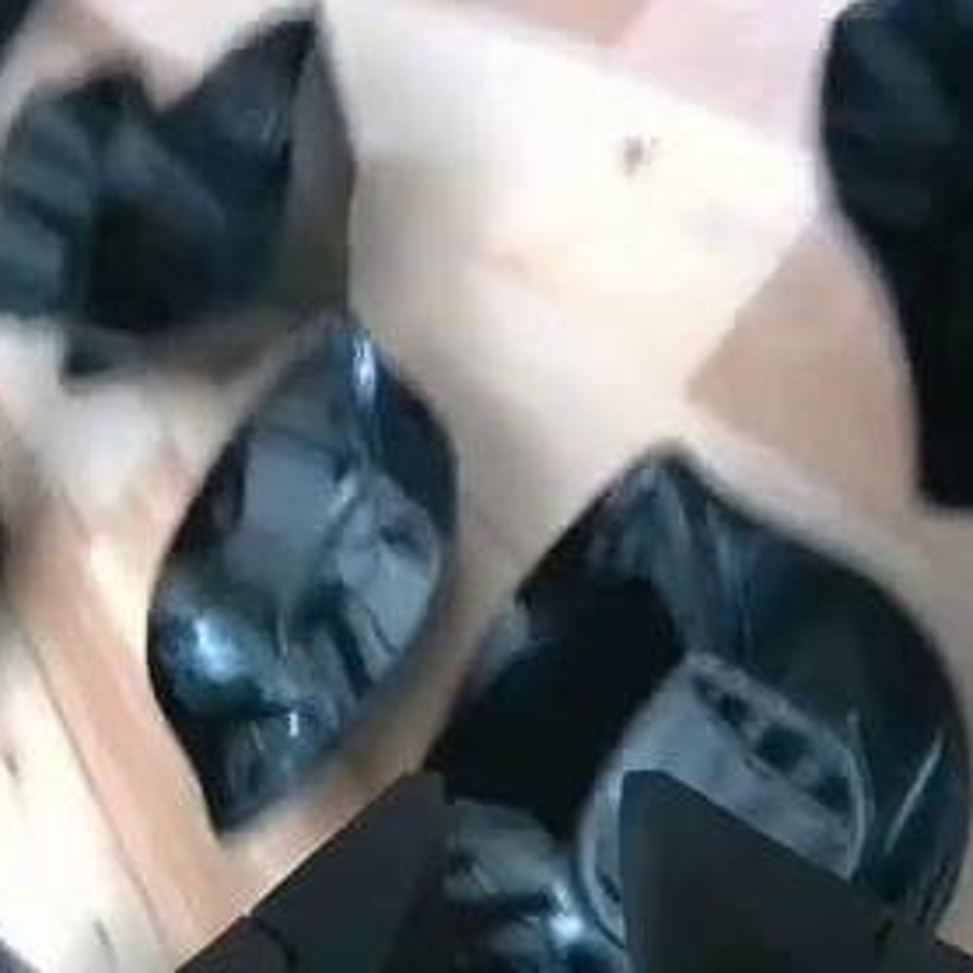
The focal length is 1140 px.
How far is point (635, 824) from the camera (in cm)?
9.9
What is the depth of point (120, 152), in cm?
32.2
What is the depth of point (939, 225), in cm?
15.4
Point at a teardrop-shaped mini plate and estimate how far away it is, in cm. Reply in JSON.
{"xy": [306, 568], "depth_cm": 23.5}
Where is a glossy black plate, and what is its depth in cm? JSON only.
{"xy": [701, 656], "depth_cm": 15.5}
